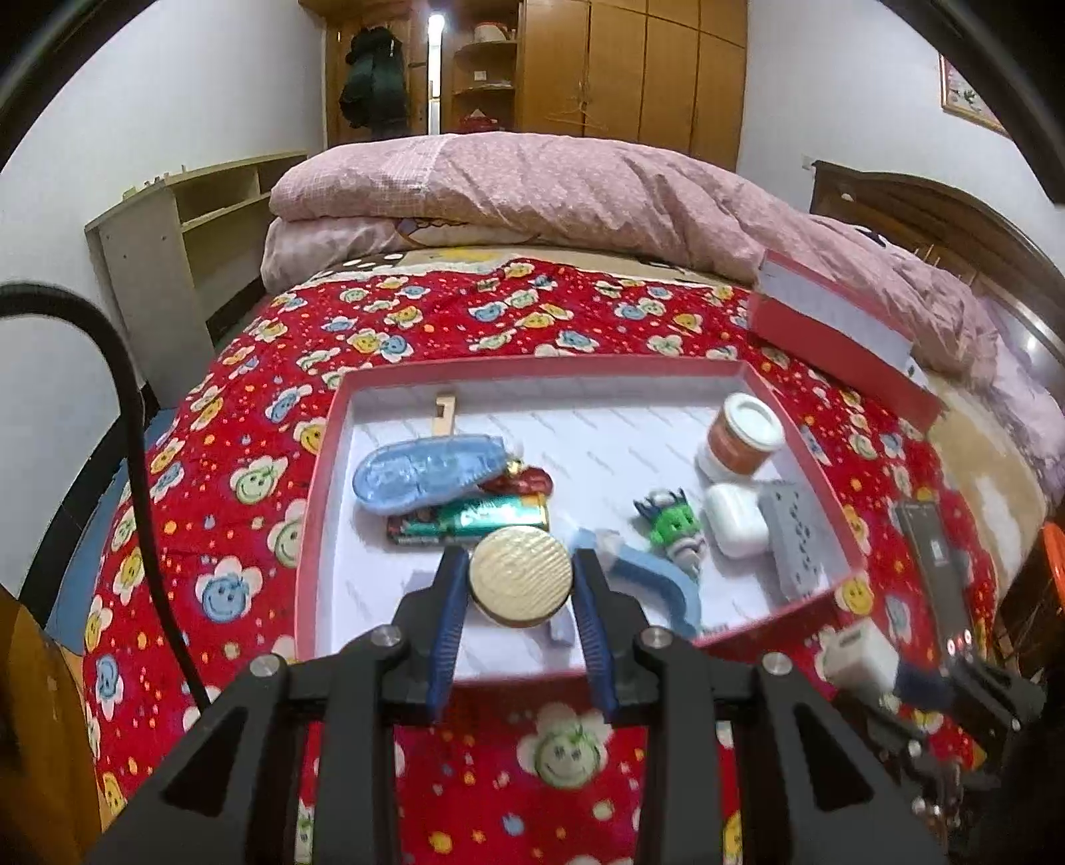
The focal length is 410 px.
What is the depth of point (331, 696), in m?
0.06
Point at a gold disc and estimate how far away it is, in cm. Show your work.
Pixel: (521, 577)
Edges: (520, 525), (520, 628)
Size in pixels = 628 - 525 = 103 px
Real size ≈ 3.1 cm
Depth = focal length * real size / size in pixels = 410 * 3.1 / 103 = 12.3 cm
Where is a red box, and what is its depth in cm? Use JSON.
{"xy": [320, 466], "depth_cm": 18.4}
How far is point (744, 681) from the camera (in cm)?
6.6
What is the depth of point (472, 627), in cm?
16.7
